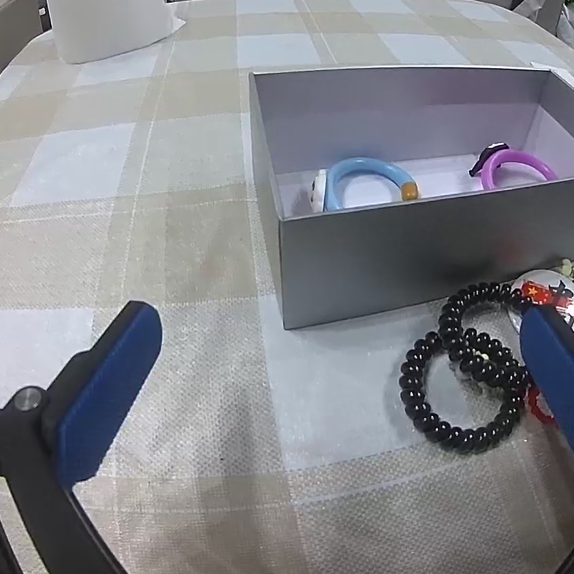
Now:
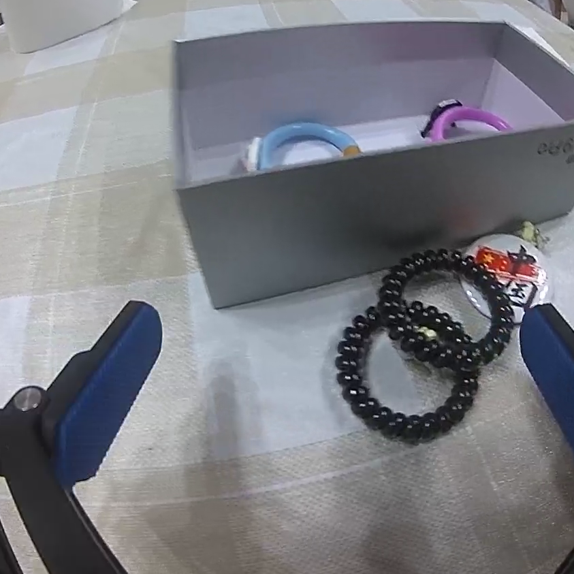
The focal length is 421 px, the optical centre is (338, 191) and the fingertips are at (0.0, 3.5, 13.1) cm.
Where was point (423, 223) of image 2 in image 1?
[476, 258]
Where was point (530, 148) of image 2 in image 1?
[573, 194]
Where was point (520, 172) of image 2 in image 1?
[562, 215]
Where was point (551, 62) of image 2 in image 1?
out of view
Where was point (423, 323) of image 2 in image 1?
[478, 348]
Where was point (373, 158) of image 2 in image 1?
[436, 202]
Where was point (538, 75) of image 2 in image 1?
out of view
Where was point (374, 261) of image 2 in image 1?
[432, 291]
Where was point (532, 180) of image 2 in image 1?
[573, 223]
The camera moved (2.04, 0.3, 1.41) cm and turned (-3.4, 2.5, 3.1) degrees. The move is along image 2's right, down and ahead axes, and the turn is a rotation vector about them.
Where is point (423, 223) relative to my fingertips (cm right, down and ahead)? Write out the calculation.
Match in image 1: (476, 258)
Lens distortion: too large to triangulate
Depth by eye ≈ 15.3 cm
Right of the camera = (x − centre x) × depth / focal length = (423 − 338) × 15.3 / 421 = 3.1 cm
Down from the camera = (y − centre y) × depth / focal length = (223 − 191) × 15.3 / 421 = 1.2 cm
Offset = (right, down, depth) − fingertips = (3.1, 1.2, 15.3) − (0.0, 3.5, 13.1) = (3.1, -2.3, 2.2) cm
Is that point where the fingertips would close? no
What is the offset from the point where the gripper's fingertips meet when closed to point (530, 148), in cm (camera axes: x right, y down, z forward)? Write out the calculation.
Match in image 1: (573, 194)
Lens distortion: too large to triangulate
Depth by eye ≈ 14.3 cm
Right of the camera ≈ 7.1 cm
Down from the camera ≈ -1.6 cm
Offset = (right, down, depth) − fingertips = (7.1, -1.6, 14.3) − (0.0, 3.5, 13.1) = (7.1, -5.1, 1.2) cm
Is that point where the fingertips would close? no
